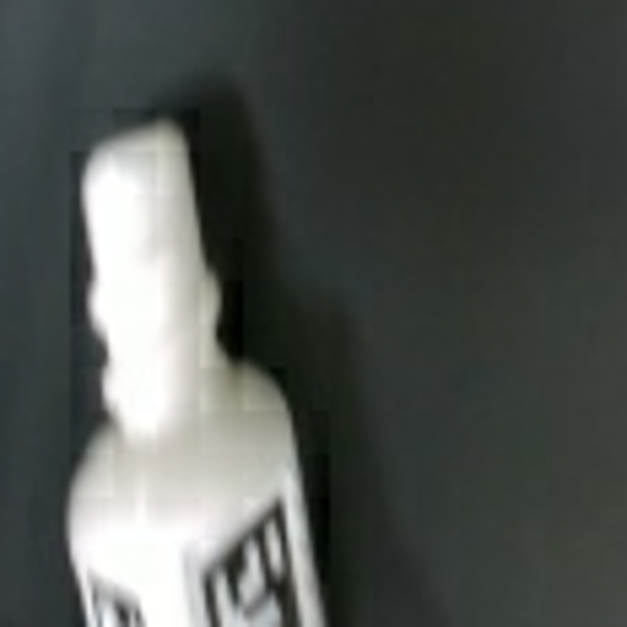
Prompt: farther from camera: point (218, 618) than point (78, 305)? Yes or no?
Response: No.

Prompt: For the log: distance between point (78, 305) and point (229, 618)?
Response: 6.0 cm.

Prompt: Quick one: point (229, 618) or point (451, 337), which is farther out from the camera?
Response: Point (451, 337).

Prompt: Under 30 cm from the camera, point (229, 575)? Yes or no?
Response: Yes.

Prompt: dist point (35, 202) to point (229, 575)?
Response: 6.7 cm.

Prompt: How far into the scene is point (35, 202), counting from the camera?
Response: 19.0 cm.

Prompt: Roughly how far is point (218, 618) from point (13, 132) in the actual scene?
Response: 7.6 cm.

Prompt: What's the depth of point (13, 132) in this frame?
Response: 18.7 cm.

